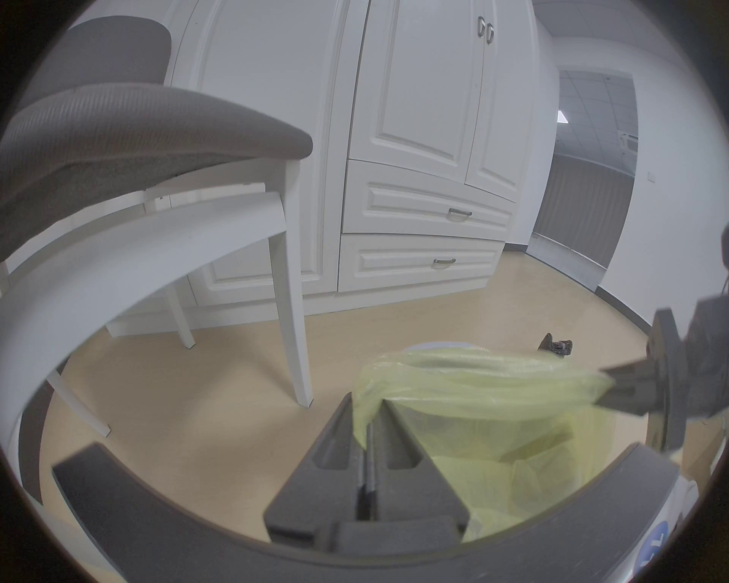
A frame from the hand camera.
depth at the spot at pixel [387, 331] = 59 cm
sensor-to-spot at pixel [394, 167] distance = 45 cm
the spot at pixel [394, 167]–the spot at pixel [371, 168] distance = 6 cm
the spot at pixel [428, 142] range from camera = 44 cm
